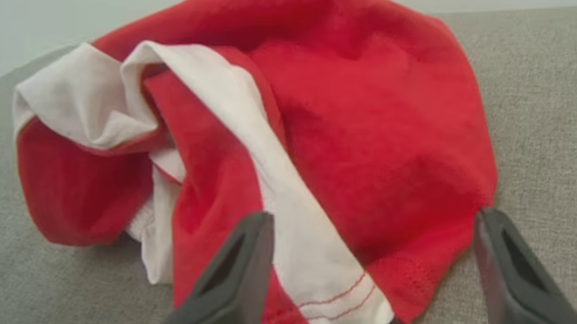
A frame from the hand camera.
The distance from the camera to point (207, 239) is 171 mm.
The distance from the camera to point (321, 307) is 145 mm.
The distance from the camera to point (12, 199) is 333 mm.
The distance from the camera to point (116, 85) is 184 mm.
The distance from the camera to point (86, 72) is 181 mm.
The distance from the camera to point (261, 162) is 148 mm.
